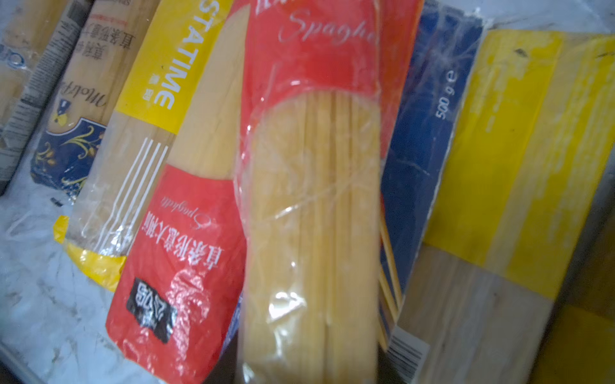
Q1. Distance of the spot at [54, 36] from the lens? I need it in centimeters.
A1. 22.9 centimetres.

Q2. So how far away from us is the spot at [163, 185] in this picture? I need it in centimeters.
A2. 13.4 centimetres.

Q3. At what distance from the camera does the spot at [231, 275] appear? I need it in centimeters.
A3. 12.4 centimetres.

Q4. what is distance of the spot at [228, 229] to the camera
I need it in centimeters.
A4. 12.1 centimetres.

Q5. Please tell me the depth of the spot at [500, 230] as seen from the camera. I need it in centimeters.
A5. 11.5 centimetres.

Q6. Tell me the distance from the viewpoint to the spot at [530, 274]. I need it in centimeters.
A6. 11.1 centimetres.

Q7. distance camera the spot at [471, 18]
I need it in centimeters.
A7. 10.4 centimetres.

